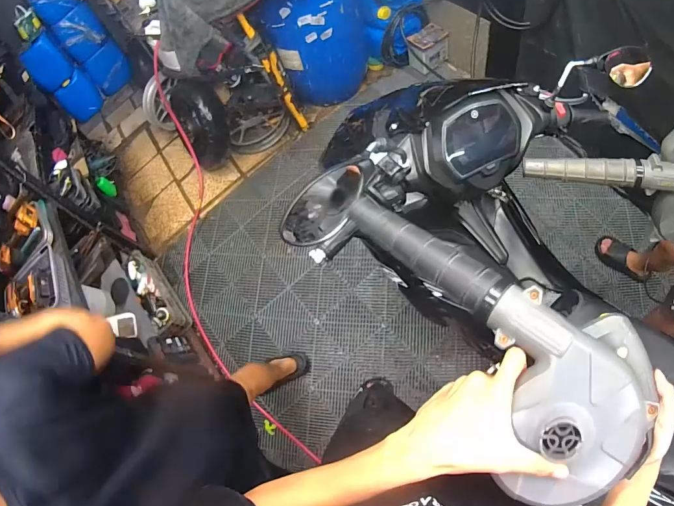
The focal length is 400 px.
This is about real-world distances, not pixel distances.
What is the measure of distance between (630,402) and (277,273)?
1535 millimetres

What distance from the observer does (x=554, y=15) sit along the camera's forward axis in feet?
3.74

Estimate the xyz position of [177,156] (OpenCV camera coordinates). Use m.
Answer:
(-0.953, -0.543, 2.172)

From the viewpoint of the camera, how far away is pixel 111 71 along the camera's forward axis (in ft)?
7.64

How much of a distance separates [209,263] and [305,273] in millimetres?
462

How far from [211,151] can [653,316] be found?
1.99 m

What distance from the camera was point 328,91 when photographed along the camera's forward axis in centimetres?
189.4

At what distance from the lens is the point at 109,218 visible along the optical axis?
1.82 m

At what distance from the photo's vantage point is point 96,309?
1.29 metres

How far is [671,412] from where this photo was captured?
11.50 inches

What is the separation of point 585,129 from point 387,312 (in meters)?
1.21

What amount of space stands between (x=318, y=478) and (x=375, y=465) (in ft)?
0.19

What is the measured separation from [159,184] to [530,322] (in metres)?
2.13

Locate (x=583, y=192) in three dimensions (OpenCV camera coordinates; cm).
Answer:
(111.7, -25.2, 155.0)

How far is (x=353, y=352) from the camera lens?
1553 mm

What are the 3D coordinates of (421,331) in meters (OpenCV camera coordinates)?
(0.327, 0.313, 1.535)

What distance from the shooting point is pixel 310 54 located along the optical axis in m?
1.60

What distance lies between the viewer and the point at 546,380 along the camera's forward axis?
1.003ft
